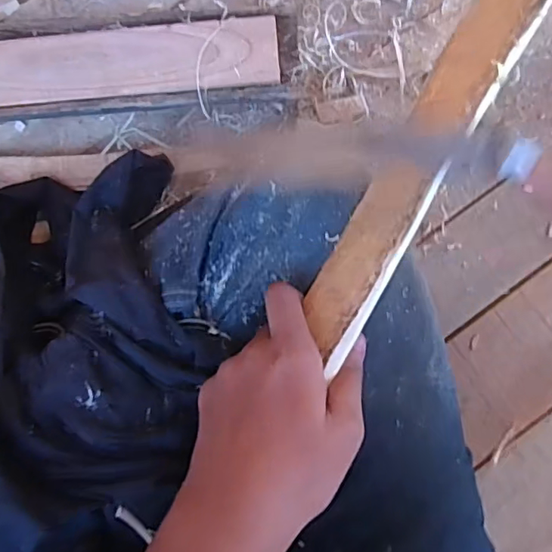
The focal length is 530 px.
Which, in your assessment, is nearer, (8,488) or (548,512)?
(8,488)

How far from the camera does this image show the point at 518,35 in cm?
30.6

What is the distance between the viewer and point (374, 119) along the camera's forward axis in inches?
20.28

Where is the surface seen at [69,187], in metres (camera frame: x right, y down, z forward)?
(-0.197, -0.088, 0.494)

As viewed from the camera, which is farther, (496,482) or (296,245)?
(496,482)

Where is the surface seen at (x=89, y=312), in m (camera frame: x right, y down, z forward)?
(-0.128, 0.020, 0.373)

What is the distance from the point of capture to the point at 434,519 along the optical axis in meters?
0.389

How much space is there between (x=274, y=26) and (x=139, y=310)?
27.3 cm

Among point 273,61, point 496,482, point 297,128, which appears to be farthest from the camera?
point 496,482

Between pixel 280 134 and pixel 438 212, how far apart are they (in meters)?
0.176

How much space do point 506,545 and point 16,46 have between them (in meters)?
0.652

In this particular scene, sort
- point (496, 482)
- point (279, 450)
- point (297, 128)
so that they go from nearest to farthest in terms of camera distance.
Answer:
point (279, 450) < point (297, 128) < point (496, 482)

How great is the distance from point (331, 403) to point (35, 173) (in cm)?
35.9

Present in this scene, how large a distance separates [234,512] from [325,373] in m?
0.081

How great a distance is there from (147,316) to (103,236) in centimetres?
8.2

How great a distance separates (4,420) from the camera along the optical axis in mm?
358

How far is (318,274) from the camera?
34.1cm

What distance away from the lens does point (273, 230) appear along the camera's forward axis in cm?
34.5

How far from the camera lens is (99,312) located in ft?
1.199

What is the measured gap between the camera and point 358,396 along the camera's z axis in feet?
1.017

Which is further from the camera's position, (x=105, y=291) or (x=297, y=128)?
(x=297, y=128)

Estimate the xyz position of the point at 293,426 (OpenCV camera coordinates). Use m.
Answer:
(0.008, 0.071, 0.287)

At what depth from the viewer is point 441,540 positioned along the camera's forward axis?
0.395 metres
